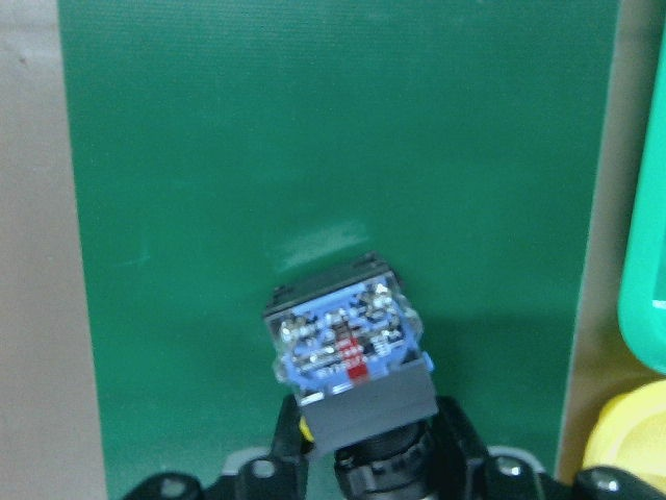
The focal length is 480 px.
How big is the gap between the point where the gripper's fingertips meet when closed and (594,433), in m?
0.116

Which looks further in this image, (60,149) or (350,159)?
(60,149)

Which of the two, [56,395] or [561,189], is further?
[56,395]

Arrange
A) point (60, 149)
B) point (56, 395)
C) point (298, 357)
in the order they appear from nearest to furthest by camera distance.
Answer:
point (298, 357)
point (60, 149)
point (56, 395)

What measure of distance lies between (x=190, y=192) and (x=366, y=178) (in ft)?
0.159

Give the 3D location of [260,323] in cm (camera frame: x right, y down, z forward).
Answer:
(-2.3, 2.3, 14.2)

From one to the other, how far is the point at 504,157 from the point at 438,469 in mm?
90

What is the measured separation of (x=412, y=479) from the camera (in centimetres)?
12.8

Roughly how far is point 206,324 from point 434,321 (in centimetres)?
6.8

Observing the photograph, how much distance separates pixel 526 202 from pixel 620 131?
0.332 feet

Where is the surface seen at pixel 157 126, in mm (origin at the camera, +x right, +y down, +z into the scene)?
(-48, -32, 127)

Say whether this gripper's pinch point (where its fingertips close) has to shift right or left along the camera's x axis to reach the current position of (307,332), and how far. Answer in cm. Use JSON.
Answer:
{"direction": "left", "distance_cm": 1.9}

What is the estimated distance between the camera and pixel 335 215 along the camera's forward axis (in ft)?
0.447

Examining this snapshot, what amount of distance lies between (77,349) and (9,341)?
0.099ft

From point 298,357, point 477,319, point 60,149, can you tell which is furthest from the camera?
point 60,149

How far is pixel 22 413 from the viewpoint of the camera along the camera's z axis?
8.87 inches

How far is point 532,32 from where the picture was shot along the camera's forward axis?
0.418ft

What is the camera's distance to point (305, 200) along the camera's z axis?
0.442 ft

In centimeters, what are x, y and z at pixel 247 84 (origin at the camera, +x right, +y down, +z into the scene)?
(-2.4, -4.2, 12.6)

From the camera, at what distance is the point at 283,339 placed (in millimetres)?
127

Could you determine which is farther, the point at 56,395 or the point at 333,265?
the point at 56,395

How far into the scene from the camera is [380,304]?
0.126m

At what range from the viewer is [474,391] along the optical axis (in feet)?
0.498

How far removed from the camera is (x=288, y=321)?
128 millimetres

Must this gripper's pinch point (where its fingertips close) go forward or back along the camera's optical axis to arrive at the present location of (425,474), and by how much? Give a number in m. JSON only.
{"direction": "back", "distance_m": 0.030}

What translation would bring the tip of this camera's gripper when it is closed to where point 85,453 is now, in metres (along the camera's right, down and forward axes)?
(-0.134, 0.040, 0.072)
